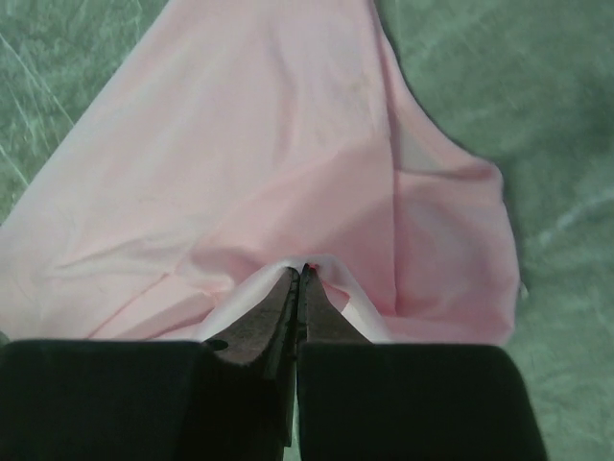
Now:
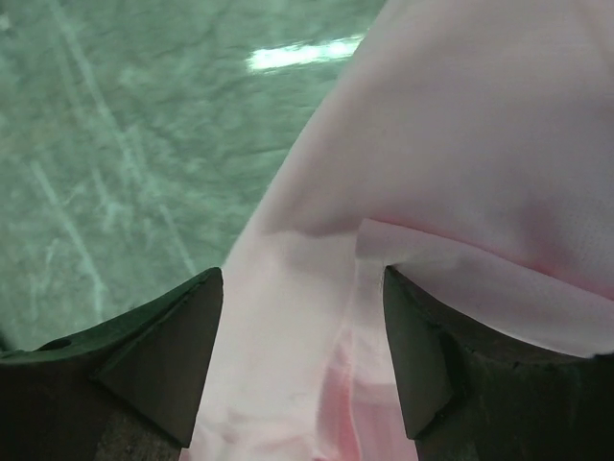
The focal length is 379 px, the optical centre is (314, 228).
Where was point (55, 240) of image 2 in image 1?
[13, 194]
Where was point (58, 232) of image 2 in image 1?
[13, 184]
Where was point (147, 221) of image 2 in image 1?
[51, 119]
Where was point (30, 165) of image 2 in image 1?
out of view
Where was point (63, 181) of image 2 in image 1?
[4, 128]
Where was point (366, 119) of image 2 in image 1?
out of view
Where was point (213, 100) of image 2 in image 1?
out of view
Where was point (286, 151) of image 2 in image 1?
out of view
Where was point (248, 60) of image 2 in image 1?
out of view
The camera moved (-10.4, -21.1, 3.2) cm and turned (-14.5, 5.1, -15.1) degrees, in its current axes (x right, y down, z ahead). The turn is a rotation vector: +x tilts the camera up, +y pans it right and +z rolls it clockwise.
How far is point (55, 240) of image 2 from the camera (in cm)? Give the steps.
Match in image 1: (13, 194)
Lens distortion: small
With the camera's turn undone = (13, 194) rotated by (14.5, -5.1, 15.1) degrees = (-41, -12)
Shift in y = -12 - 240 = -252 px
Pixels from centre = -12 - 228 = -240 px
Depth = (focal length · move down - pixels from centre · move ahead) / shift = (379 · (-21.1) - (-240) · 3.2) / (-252) = (-7996.9 - (-768)) / (-252) = -7228.9 / (-252) = 28.7 cm
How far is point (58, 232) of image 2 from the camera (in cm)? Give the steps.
Match in image 1: (13, 184)
Lens distortion: small
With the camera's turn undone = (13, 184) rotated by (14.5, -5.1, 15.1) degrees = (-40, -25)
Shift in y = -25 - 232 = -257 px
Pixels from centre = -25 - 228 = -253 px
Depth = (focal length · move down - pixels from centre · move ahead) / shift = (379 · (-21.1) - (-253) · 3.2) / (-257) = (-7996.9 - (-809.6)) / (-257) = -7187.3 / (-257) = 28.0 cm
